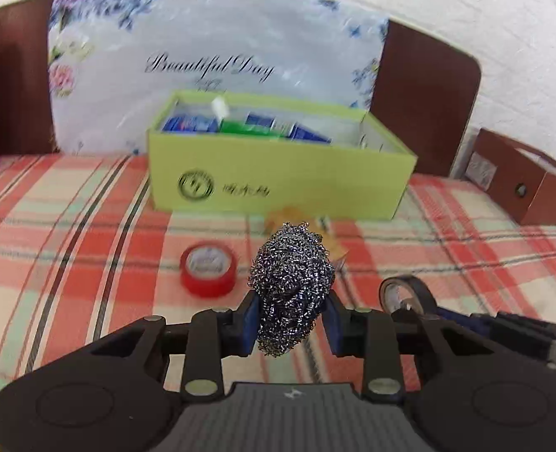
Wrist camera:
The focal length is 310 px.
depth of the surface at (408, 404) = 0.05 metres
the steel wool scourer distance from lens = 0.13 metres
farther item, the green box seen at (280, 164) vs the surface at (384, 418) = the green box seen at (280, 164)
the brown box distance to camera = 0.40 metres
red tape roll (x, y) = (209, 271)
